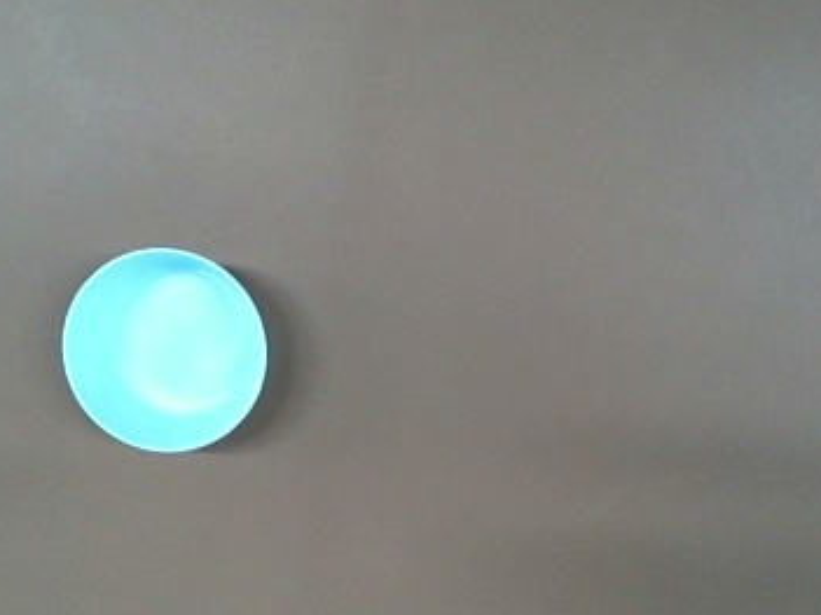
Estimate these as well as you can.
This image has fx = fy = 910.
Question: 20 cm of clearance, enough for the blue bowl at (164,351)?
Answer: yes

